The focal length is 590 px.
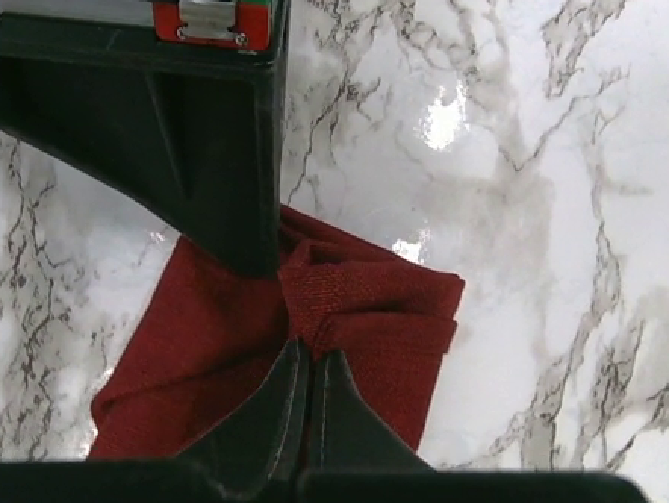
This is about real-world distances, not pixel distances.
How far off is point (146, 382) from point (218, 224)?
5.6 centimetres

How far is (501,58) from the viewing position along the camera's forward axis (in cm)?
22.1

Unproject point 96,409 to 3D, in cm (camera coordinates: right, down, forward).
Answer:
(-7.3, 4.8, 17.9)

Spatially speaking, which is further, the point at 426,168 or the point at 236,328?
the point at 426,168

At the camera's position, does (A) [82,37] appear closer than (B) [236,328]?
Yes

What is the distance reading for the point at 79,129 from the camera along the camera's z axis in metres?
0.138

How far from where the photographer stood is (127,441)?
173mm

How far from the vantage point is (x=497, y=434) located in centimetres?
20.8

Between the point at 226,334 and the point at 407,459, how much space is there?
111mm

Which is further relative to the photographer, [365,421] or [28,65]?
[28,65]

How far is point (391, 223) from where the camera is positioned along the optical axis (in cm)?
20.7

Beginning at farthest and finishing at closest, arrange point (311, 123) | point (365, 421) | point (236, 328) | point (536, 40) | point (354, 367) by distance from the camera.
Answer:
1. point (536, 40)
2. point (311, 123)
3. point (236, 328)
4. point (354, 367)
5. point (365, 421)

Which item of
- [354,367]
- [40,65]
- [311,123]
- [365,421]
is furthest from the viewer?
[311,123]

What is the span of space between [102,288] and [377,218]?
3.65 inches

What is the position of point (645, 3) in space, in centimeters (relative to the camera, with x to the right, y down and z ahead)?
(12.3, -9.8, 23.6)

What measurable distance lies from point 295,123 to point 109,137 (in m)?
0.077

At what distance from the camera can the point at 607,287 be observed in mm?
222

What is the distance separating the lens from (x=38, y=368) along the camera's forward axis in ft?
0.591

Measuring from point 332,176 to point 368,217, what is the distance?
0.019 metres

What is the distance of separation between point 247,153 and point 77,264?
7.9 cm

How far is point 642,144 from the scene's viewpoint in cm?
23.0

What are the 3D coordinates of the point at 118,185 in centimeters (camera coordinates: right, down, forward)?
(-5.4, -1.6, 15.0)

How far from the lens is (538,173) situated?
220mm
